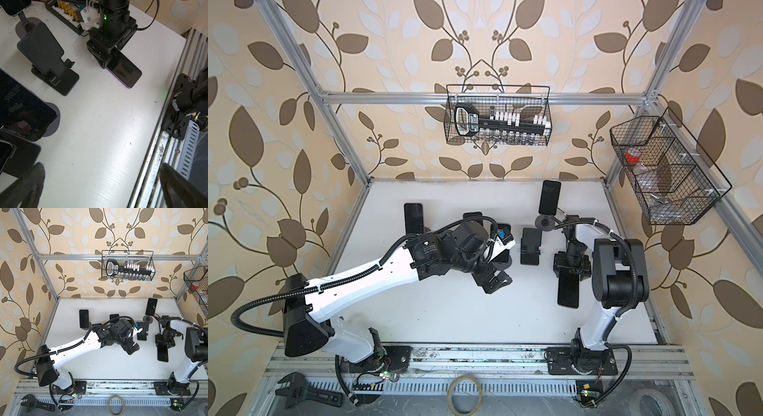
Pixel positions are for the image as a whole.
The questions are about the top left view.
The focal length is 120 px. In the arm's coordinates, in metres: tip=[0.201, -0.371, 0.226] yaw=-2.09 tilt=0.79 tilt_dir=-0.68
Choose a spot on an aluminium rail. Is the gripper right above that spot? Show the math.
Aluminium rail: pixel (159, 151)
Spot straight below the gripper: (87, 152)
Offset right in the image ~ 0.196 m
Offset up in the image ~ -0.002 m
Image right, in the arm's axes = (cos(yaw), sin(yaw)) = (cos(-2.09), sin(-2.09)) = (-0.496, -0.868)
Image up, in the arm's axes = (-sin(yaw), cos(yaw)) = (0.868, -0.496)
Move = offset right * image right + offset up * image up = 0.196 * (-0.496, -0.868) + (-0.002) * (0.868, -0.496) = (-0.099, -0.169) m
Target = tip + move = (0.201, -0.371) + (-0.099, -0.169) = (0.102, -0.540) m
Distance to move = sqrt((-0.099)**2 + (-0.169)**2) = 0.196 m
Lined up (within 0.02 m)? 0.196 >= 0.02, so no
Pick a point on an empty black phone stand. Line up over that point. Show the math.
Empty black phone stand: pixel (47, 59)
Spot straight below the gripper: (87, 152)
Offset right in the image ~ -0.094 m
Offset up in the image ~ 0.177 m
Image right, in the arm's axes = (cos(yaw), sin(yaw)) = (cos(-2.09), sin(-2.09)) = (-0.496, -0.868)
Image up, in the arm's axes = (-sin(yaw), cos(yaw)) = (0.868, -0.496)
Move = offset right * image right + offset up * image up = -0.094 * (-0.496, -0.868) + 0.177 * (0.868, -0.496) = (0.200, -0.006) m
Target = tip + move = (0.201, -0.371) + (0.200, -0.006) = (0.401, -0.377) m
Distance to move = sqrt(0.200**2 + (-0.006)**2) = 0.200 m
Lined up before the move (within 0.02 m)? 0.200 >= 0.02, so no
